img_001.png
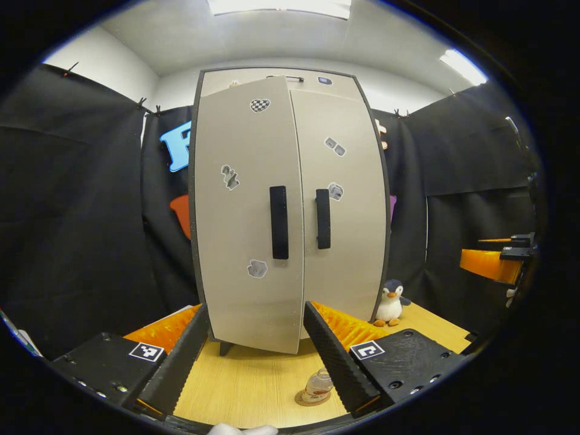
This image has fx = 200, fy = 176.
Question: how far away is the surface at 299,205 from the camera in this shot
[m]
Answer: Approx. 0.38 m

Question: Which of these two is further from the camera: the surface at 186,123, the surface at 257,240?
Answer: The surface at 186,123

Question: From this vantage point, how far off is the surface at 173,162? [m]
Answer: Approx. 0.94 m

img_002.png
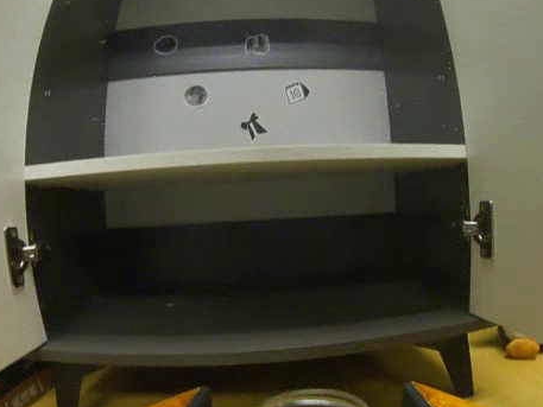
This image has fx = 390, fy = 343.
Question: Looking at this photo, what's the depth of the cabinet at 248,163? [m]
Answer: Approx. 0.34 m

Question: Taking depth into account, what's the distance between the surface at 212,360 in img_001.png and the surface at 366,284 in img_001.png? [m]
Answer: Approx. 0.56 m

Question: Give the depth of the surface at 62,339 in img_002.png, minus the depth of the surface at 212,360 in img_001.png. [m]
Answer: -0.10 m

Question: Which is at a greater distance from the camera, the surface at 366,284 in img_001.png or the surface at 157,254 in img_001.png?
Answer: The surface at 157,254 in img_001.png

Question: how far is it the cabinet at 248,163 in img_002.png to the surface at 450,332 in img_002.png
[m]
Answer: Approx. 0.27 m

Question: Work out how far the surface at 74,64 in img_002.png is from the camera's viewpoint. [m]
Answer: Approx. 0.45 m

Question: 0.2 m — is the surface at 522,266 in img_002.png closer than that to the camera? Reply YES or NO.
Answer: NO

